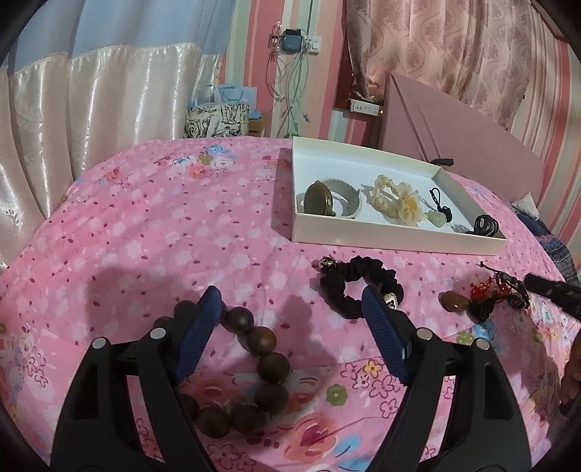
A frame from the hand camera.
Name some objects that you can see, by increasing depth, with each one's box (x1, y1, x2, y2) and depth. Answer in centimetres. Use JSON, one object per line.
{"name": "brown wooden bead bracelet", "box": [154, 300, 290, 439], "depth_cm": 9.8}
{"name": "brown stone pendant", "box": [440, 291, 470, 313], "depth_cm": 16.4}
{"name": "black scrunchie", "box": [320, 256, 404, 320], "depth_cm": 16.6}
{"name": "white box", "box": [292, 137, 507, 255], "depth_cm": 37.7}
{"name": "white power strip", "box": [350, 99, 379, 116], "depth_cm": 91.2}

